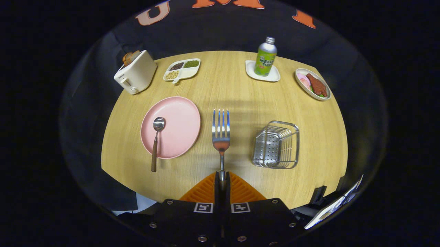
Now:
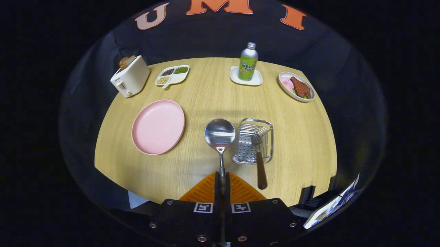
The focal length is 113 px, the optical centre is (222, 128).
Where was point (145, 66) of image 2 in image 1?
[151, 60]
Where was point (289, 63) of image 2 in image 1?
[304, 60]
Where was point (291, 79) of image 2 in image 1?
[307, 75]
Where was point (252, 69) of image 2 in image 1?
[270, 65]
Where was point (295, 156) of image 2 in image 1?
[312, 157]
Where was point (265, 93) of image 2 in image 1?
[284, 90]
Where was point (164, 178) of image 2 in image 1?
[179, 181]
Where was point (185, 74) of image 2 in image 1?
[196, 68]
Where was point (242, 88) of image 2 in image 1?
[260, 84]
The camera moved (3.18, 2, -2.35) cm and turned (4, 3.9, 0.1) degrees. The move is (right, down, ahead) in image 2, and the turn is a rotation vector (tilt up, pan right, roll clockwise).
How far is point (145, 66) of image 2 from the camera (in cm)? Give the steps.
In image 1: (151, 60)
Lens distortion: too large to triangulate
Depth ≈ 39.6 cm
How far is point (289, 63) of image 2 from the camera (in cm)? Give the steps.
In image 1: (304, 60)
Lens distortion: too large to triangulate
Depth ≈ 56.2 cm
